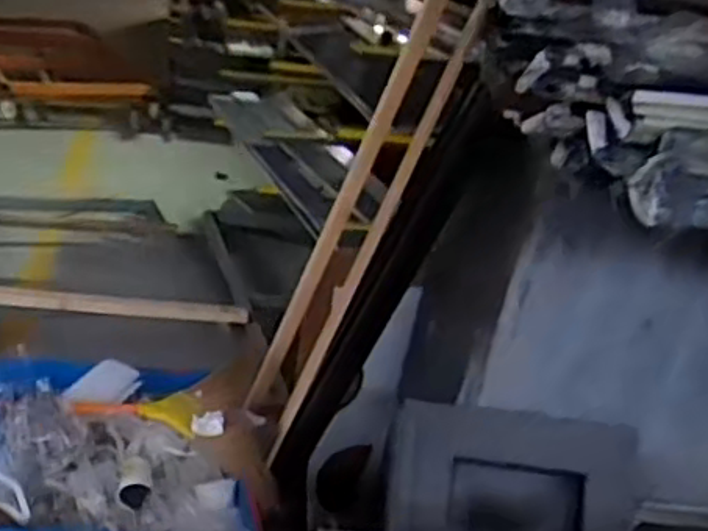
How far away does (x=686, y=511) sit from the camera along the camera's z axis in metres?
2.221

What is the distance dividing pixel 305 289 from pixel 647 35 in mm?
1016

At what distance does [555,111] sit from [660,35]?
198 mm

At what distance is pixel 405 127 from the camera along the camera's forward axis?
1772 millimetres

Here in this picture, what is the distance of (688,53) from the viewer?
114.6 cm

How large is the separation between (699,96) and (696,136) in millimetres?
64

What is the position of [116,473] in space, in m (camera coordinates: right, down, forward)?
(-0.446, 0.392, 1.603)

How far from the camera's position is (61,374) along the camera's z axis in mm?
1782

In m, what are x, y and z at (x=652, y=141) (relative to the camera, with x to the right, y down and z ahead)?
(0.354, -0.143, 1.180)

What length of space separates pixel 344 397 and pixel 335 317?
10.92 inches

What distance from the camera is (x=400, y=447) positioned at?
6.303 ft

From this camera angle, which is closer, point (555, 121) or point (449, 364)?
point (555, 121)

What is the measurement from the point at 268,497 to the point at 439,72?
32.77 inches

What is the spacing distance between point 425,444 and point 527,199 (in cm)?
53.6

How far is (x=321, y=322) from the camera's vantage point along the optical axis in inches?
77.38

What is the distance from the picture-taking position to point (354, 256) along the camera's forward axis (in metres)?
1.890

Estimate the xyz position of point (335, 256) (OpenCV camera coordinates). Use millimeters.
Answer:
(-45, -15, 1950)

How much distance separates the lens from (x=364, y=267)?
1863mm

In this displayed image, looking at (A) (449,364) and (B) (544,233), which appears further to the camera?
(A) (449,364)

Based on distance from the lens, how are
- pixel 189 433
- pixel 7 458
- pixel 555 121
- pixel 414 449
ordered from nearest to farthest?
pixel 555 121, pixel 7 458, pixel 189 433, pixel 414 449

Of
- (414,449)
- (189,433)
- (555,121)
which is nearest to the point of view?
(555,121)

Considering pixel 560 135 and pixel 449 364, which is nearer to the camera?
pixel 560 135

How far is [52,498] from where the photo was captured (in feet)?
5.119
